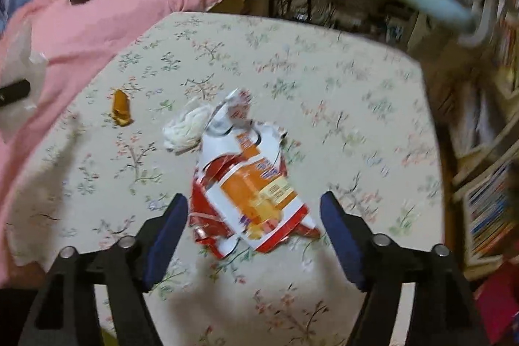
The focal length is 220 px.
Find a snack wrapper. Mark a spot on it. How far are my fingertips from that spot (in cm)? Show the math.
Where the fingertips would meet: at (255, 202), depth: about 12.9 cm
Snack wrapper: at (242, 194), depth: about 16.3 cm
Forward = object depth - fingertip depth = 16.3 - 12.9 = 3.4 cm
Right of the fingertips: about -0.9 cm
Down from the fingertips: about 0.3 cm
Distance = sqrt(forward^2 + right^2 + down^2) = sqrt(3.4^2 + (-0.9)^2 + 0.3^2) = 3.5 cm
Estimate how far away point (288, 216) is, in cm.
15.7
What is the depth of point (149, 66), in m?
0.297
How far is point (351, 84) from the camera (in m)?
0.274
